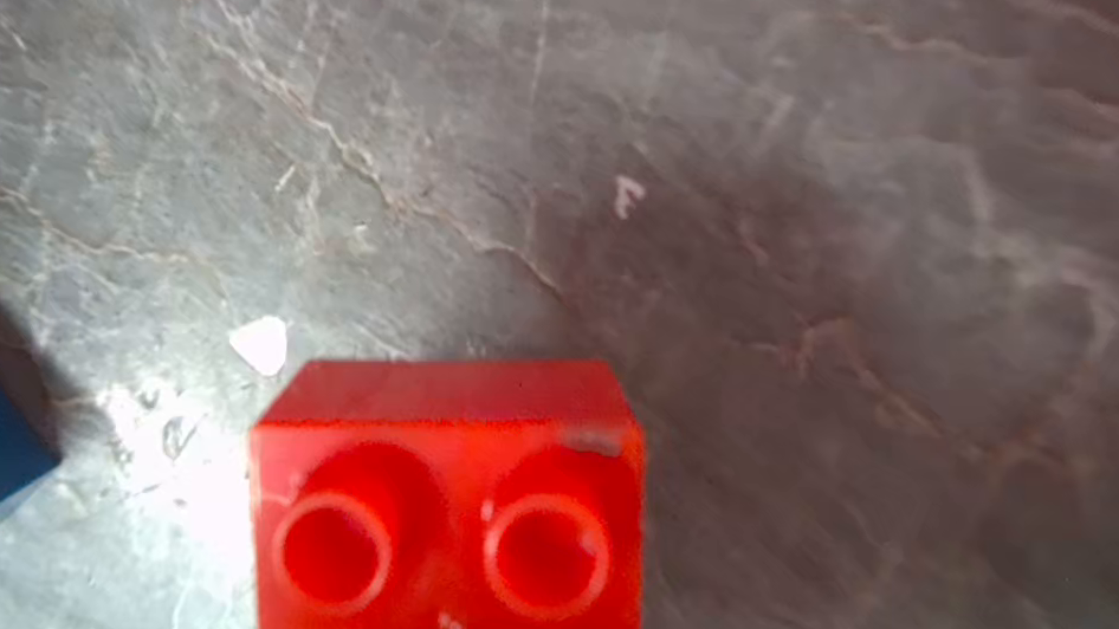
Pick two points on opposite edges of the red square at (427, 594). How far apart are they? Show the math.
Real size ≈ 3.1 cm
Opposite edges: (259, 594), (640, 594)
Apparent size = 640 − 259 = 381 px
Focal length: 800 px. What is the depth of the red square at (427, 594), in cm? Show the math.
Distance = focal length × real size / apparent size = 800 × 3.1 / 381 = 6.5 cm
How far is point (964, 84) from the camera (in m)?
0.111
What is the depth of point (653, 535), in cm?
12.1
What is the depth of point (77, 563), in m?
0.131
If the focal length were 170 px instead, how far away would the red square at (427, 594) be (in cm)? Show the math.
Distance = focal length × real size / apparent size = 170 × 3.1 / 381 = 1.4 cm
